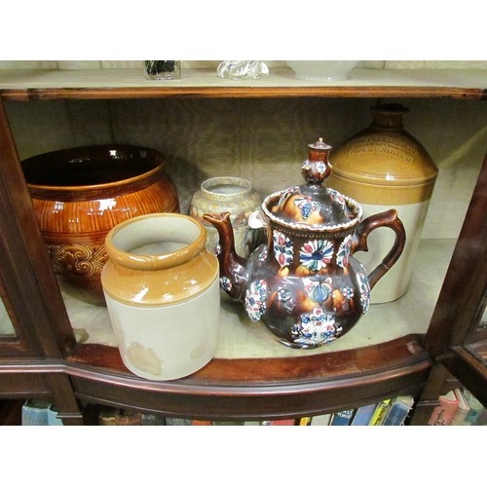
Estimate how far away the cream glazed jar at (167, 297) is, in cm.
49.9
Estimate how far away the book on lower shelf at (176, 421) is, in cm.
69.6
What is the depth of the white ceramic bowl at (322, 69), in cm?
55.5
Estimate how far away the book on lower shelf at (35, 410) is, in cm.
70.6
